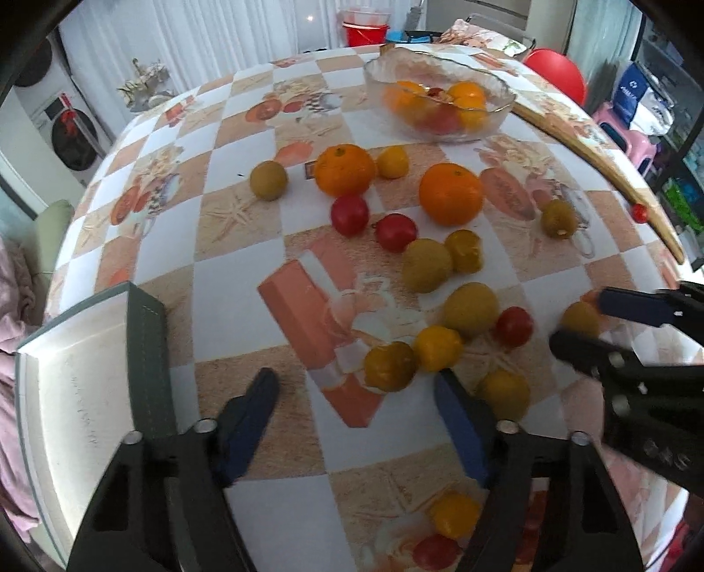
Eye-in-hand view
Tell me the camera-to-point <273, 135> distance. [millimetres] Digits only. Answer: 200
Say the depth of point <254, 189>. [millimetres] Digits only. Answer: 154
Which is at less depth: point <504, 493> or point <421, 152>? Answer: point <504, 493>
